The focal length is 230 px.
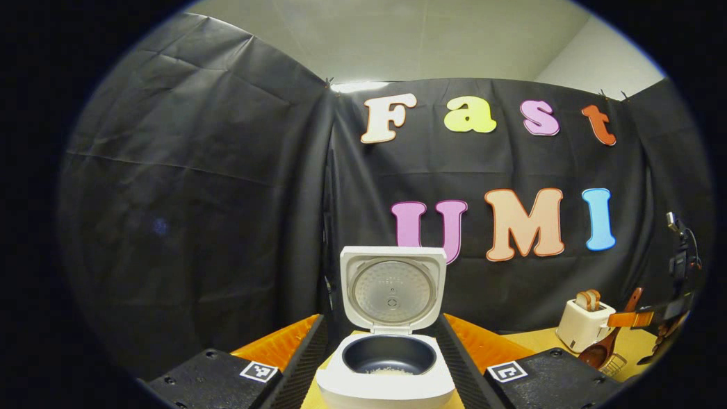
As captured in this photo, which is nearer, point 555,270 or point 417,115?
point 555,270

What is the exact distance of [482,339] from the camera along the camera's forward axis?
9.2 cm

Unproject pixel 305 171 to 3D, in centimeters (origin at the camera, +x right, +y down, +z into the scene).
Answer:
(-24.4, -15.6, 90.2)

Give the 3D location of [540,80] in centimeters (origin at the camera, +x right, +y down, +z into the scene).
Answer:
(146.4, -127.3, 114.9)

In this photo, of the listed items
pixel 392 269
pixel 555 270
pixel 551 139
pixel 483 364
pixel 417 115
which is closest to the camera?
pixel 483 364

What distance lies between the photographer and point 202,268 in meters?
0.44

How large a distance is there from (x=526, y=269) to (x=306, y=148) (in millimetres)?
1040

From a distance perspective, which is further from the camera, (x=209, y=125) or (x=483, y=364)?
(x=209, y=125)

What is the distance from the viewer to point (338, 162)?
3.216 feet

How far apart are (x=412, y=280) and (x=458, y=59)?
1.56 m

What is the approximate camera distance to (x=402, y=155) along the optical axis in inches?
36.31

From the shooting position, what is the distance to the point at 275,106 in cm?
71.4

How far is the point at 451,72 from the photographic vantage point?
1110 millimetres

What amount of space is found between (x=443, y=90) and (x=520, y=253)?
893 millimetres

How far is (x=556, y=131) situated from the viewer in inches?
24.67

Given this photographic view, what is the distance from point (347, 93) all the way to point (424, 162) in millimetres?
686

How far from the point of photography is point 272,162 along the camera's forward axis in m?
0.72

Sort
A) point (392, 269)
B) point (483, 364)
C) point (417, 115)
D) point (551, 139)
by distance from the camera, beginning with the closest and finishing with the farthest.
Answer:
point (483, 364)
point (392, 269)
point (551, 139)
point (417, 115)

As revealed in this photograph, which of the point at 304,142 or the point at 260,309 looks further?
the point at 304,142

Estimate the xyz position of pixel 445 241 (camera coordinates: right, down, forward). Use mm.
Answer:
(299, 152, 766)

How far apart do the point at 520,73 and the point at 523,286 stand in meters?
1.76

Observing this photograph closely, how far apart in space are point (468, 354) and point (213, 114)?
2.368 ft

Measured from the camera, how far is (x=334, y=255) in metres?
0.92
